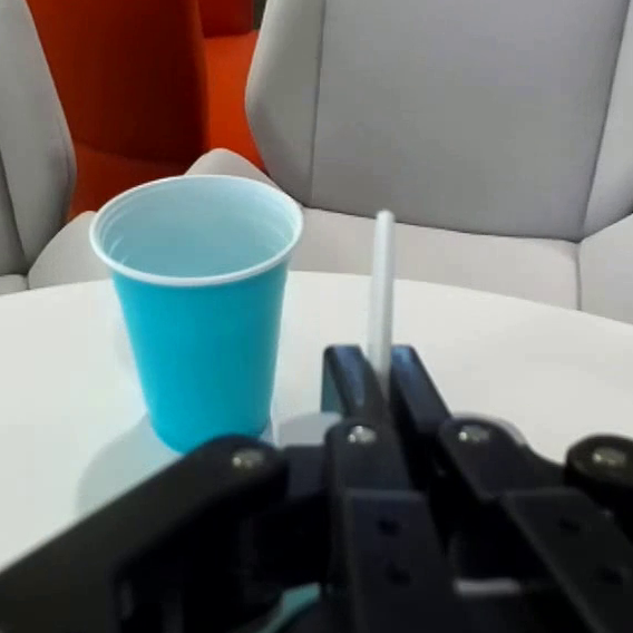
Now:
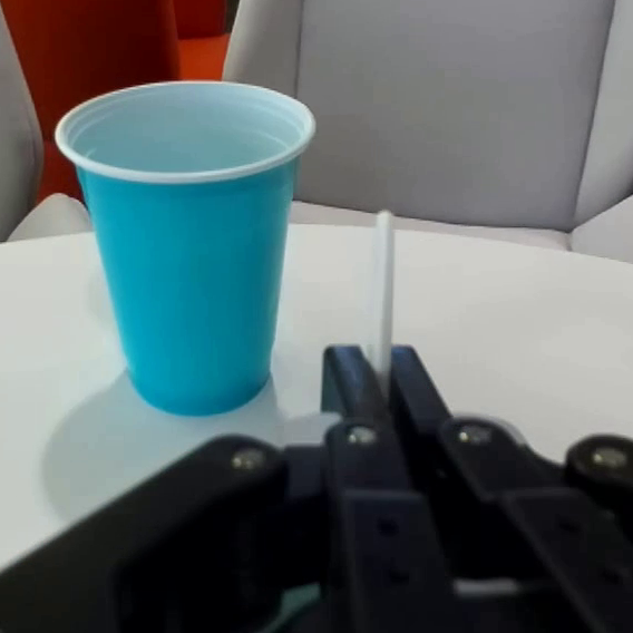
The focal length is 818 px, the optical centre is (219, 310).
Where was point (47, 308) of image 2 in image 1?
[81, 352]
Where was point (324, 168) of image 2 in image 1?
[341, 177]
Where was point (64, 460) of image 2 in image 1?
[96, 496]
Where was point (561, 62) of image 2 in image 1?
[572, 80]
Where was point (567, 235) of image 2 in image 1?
[576, 246]
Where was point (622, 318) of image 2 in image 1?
[581, 371]
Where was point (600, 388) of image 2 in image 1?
[553, 438]
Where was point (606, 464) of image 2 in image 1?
on the gripper
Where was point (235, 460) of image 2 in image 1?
on the gripper
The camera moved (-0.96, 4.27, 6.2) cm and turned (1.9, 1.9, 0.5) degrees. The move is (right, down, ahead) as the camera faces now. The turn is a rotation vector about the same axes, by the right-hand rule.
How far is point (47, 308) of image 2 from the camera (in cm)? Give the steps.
Match in image 1: (81, 352)
Lens distortion: small
With the camera's turn undone = (81, 352) rotated by (-1.9, -1.9, -0.5) degrees = (53, 381)
Disparity in y = 381 − 308 = 73 px
Pixels from centre = 381 − 310 = 71 px
Depth = (focal length × move down − pixels from centre × move ahead) / disparity = (818 × 4.27 − 71 × 6.2) / 73 = (3492.86 − 440.2) / 73 = 3052.66 / 73 = 41.8 cm
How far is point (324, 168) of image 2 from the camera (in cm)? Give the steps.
Match in image 1: (341, 177)
Lens distortion: small
With the camera's turn undone = (341, 177) rotated by (-1.9, -1.9, -0.5) degrees = (312, 204)
Disparity in y = 204 − 168 = 36 px
Pixels from centre = 204 − 310 = -106 px
Depth = (focal length × move down − pixels from centre × move ahead) / disparity = (818 × 4.27 − (-106) × 6.2) / 36 = (3492.86 − (-657.2)) / 36 = 4150.06 / 36 = 115.3 cm
